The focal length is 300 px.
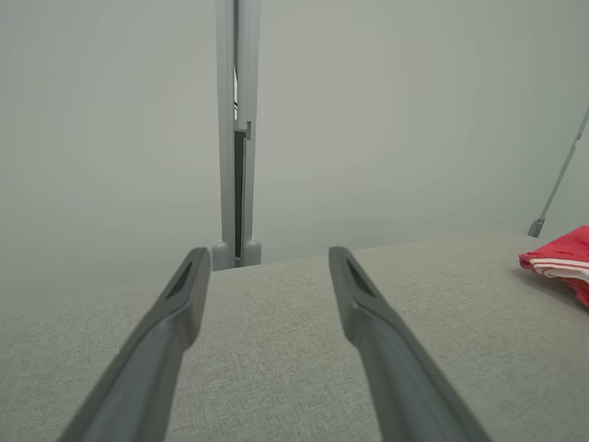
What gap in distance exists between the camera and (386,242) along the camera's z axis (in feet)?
2.834

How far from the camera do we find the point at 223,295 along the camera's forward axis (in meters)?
0.318

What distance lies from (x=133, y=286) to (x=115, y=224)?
0.999 feet

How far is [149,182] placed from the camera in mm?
570

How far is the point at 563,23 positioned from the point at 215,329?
3.475ft

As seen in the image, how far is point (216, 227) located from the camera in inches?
26.15

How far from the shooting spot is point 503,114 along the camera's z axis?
0.811 metres

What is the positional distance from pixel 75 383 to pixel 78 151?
1.448 ft

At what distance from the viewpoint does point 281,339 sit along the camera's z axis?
0.845 ft

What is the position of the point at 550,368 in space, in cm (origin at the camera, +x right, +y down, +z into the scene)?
(21.6, 12.4, 25.1)

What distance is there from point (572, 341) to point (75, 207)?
2.403 ft

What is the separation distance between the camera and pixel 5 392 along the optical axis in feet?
0.620

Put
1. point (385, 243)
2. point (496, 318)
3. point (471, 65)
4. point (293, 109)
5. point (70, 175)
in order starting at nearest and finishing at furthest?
point (496, 318), point (70, 175), point (293, 109), point (471, 65), point (385, 243)

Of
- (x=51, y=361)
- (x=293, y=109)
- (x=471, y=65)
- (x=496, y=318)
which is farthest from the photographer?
(x=471, y=65)

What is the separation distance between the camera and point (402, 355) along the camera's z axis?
2.59 inches

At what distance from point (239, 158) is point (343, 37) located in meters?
0.307

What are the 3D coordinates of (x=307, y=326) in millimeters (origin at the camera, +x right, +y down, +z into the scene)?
(12, 97, 275)

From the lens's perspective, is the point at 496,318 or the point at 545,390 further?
the point at 496,318

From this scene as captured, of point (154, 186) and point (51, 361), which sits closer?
point (51, 361)

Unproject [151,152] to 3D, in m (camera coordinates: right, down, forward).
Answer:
(-0.266, -0.128, 0.551)

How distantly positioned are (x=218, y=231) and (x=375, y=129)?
0.423 m

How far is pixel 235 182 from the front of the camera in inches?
25.54

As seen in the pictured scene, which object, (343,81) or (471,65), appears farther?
(471,65)
